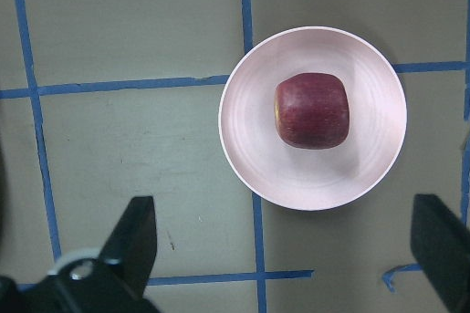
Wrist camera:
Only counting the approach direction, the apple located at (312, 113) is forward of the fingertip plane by 23 cm.
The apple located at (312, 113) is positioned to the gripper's right.
